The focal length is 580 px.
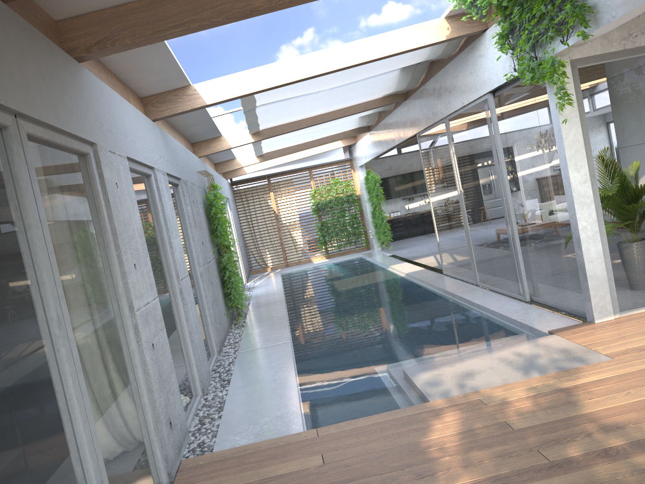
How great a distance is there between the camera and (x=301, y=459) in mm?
4067

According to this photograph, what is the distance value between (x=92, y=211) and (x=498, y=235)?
573 centimetres

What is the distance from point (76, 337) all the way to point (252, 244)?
1594 cm

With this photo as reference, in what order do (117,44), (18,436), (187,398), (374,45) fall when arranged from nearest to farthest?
(18,436)
(117,44)
(187,398)
(374,45)

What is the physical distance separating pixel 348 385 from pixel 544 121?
11.5 feet

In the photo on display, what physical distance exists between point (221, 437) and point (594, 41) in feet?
17.0

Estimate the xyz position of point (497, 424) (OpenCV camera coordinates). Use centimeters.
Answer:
(121, 127, 399)

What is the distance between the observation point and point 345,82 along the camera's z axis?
26.6ft

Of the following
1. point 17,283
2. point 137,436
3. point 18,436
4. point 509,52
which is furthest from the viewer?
point 509,52

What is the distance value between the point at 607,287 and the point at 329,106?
5.71m

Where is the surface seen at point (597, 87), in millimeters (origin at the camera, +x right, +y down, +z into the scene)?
(2773, -1561, 5820)

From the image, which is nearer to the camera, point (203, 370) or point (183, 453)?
point (183, 453)

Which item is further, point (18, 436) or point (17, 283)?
point (17, 283)

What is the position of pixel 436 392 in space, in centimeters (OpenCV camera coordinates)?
(96, 127, 486)

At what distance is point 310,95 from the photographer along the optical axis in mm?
9219

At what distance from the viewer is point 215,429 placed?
5.07 metres

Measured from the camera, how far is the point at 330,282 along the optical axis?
13.7 m

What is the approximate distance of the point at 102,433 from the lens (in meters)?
3.19

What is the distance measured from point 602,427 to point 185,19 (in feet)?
12.8

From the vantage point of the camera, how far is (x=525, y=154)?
6.85m

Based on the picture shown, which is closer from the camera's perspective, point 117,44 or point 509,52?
point 117,44

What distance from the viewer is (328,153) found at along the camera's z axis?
62.5ft

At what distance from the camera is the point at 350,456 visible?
396 cm
